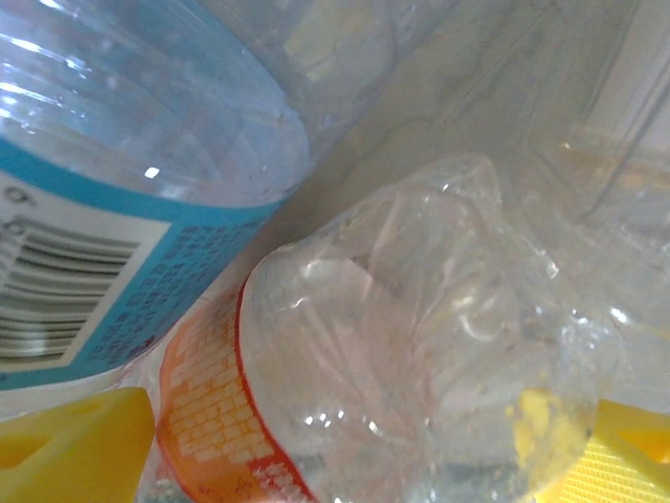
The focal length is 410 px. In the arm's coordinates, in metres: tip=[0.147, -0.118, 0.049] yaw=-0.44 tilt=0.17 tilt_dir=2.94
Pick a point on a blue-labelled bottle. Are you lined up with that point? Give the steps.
Blue-labelled bottle: at (115, 210)
Spot straight below the gripper: (332, 408)
Offset right in the picture ≈ -0.020 m
Offset up in the picture ≈ 0.058 m
Picture right, in the arm's axes = (cos(yaw), sin(yaw)) = (cos(-0.44), sin(-0.44)) = (0.905, -0.426)
Picture up, in the arm's axes = (-sin(yaw), cos(yaw)) = (0.426, 0.905)
Move = offset right × picture right + offset up × picture up = -0.020 × (0.905, -0.426) + 0.058 × (0.426, 0.905) = (0.007, 0.061) m
Goal = tip + move = (0.147, -0.118) + (0.007, 0.061) = (0.154, -0.057) m
Length of the move = √(0.007² + 0.061²) = 0.061 m
Lined up (within 0.02 m)? 0.061 ≥ 0.02, so no
